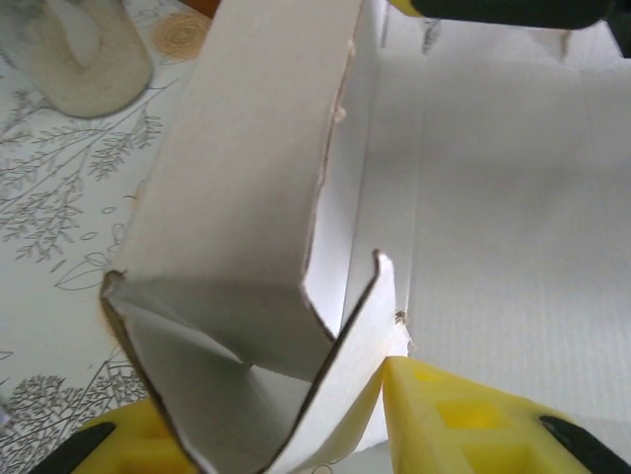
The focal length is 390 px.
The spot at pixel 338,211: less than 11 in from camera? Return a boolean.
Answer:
true
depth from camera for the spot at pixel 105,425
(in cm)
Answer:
6.4 cm or so.
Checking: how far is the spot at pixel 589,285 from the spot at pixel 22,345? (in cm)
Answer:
The distance is about 25.3 cm.
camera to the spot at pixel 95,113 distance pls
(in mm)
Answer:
212 mm, roughly.
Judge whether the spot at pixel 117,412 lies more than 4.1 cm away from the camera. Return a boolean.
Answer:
true
